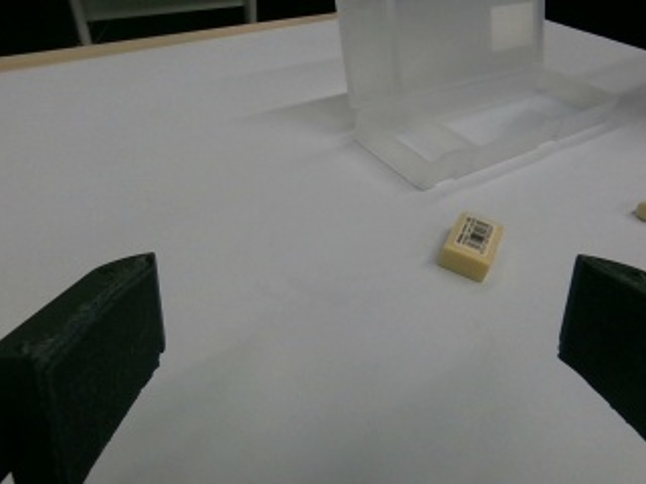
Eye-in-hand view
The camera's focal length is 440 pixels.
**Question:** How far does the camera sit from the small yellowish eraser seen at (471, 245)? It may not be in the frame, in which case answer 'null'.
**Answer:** approx. 0.208 metres

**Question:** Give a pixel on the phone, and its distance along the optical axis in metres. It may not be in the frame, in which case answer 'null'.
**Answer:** null

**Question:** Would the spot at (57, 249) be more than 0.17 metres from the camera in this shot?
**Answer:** yes

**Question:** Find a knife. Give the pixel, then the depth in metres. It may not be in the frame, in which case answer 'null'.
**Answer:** null

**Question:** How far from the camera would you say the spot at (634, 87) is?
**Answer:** approx. 0.411 metres

